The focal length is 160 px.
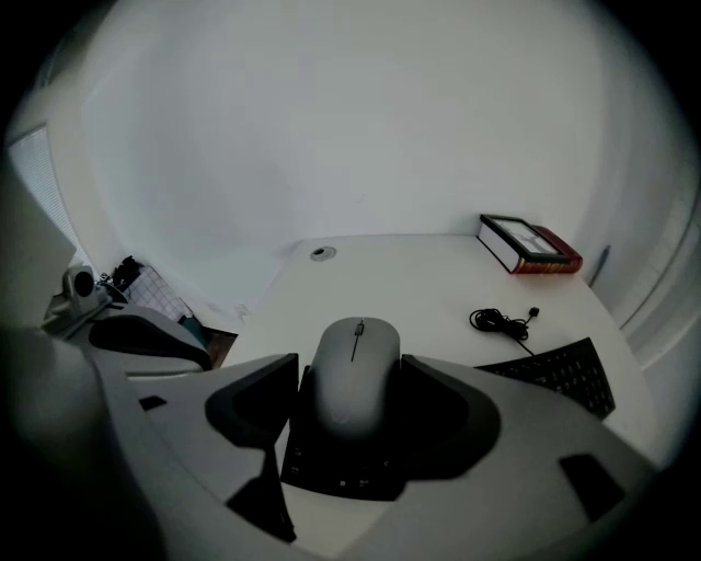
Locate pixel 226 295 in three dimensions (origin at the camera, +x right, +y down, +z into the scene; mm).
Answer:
(-618, 90, 707)

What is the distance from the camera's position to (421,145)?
28.7cm

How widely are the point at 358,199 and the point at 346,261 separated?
6.39 inches

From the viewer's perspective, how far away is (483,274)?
0.276 m

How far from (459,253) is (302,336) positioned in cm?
36.5

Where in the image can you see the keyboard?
[564, 373]

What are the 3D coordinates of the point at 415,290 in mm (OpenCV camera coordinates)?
(112, 23, 270)

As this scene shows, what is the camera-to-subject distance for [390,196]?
0.373 meters

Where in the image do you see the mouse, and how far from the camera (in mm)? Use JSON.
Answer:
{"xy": [354, 361], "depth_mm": 88}

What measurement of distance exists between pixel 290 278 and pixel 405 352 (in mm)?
261

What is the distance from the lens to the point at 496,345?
169 mm

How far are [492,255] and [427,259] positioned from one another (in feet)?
0.556

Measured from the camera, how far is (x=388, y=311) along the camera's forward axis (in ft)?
0.805

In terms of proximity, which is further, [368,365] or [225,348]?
[225,348]

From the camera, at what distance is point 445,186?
335 millimetres

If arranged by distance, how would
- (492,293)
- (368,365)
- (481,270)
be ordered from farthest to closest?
(481,270) → (492,293) → (368,365)

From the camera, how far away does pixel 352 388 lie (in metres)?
0.074

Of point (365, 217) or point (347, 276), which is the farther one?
point (365, 217)

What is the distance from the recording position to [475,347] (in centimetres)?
17.6
